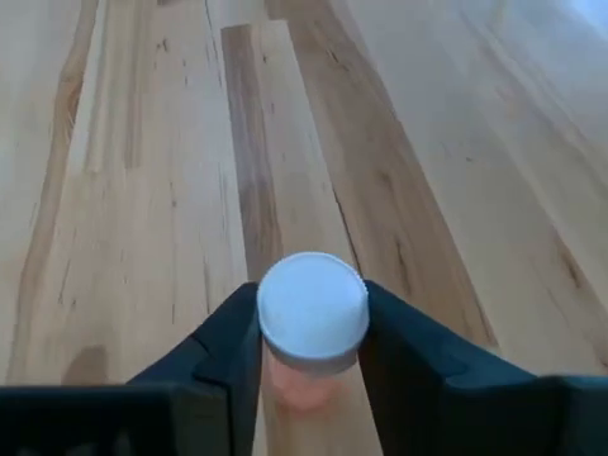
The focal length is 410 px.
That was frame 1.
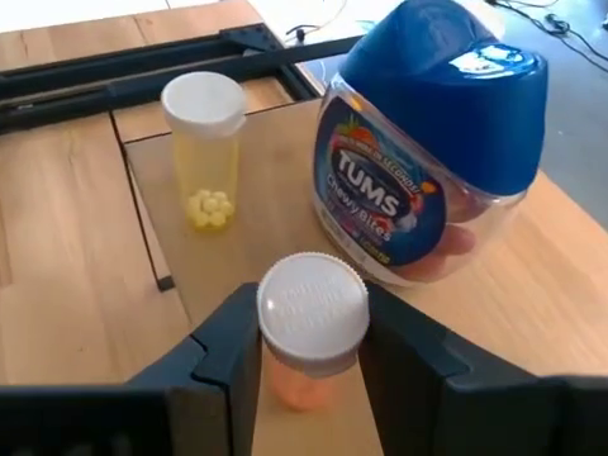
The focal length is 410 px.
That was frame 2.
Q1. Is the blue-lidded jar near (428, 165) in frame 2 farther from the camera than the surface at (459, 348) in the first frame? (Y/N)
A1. Y

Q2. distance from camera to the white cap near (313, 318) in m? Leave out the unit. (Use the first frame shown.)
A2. 0.087

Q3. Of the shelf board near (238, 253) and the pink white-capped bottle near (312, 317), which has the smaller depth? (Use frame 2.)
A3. pink white-capped bottle

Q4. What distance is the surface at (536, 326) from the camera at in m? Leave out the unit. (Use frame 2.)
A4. 0.172

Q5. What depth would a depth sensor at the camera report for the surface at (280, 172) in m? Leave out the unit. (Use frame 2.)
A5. 0.198

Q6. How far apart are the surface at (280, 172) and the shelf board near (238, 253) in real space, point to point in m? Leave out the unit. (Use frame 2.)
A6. 0.050

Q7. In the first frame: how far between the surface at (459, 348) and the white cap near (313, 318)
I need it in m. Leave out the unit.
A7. 0.029

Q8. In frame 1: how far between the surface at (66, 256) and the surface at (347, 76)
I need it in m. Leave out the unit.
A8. 0.176

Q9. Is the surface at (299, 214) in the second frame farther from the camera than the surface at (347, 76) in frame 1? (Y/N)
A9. N

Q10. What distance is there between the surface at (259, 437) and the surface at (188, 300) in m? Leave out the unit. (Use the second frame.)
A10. 0.054

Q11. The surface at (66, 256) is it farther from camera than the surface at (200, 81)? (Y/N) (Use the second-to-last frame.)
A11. N

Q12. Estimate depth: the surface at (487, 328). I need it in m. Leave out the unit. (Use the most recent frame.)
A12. 0.167

